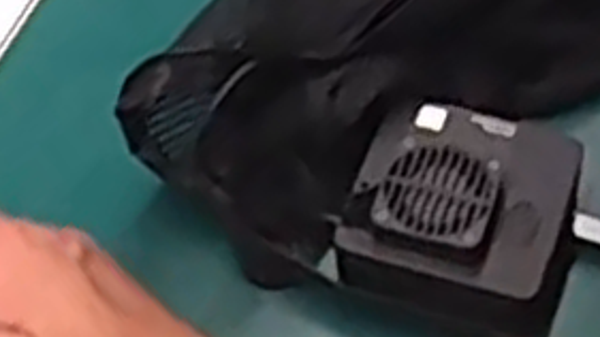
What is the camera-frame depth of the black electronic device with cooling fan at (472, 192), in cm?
51.8
